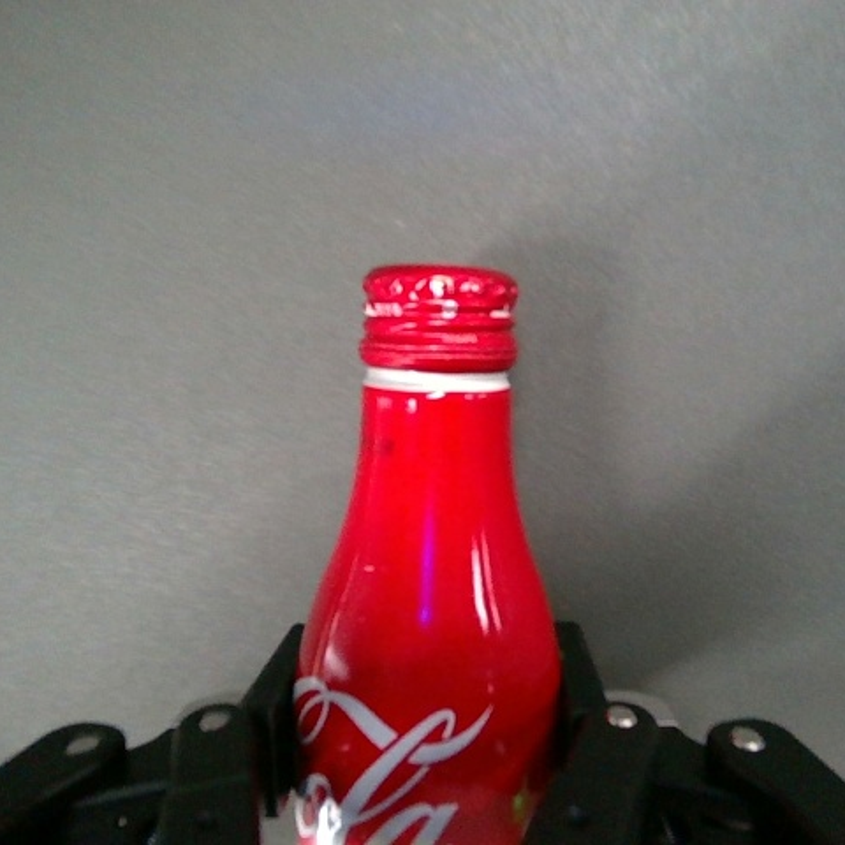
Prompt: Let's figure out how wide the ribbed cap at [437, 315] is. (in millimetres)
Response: 17

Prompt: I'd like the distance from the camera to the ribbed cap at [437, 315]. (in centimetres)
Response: 10.7

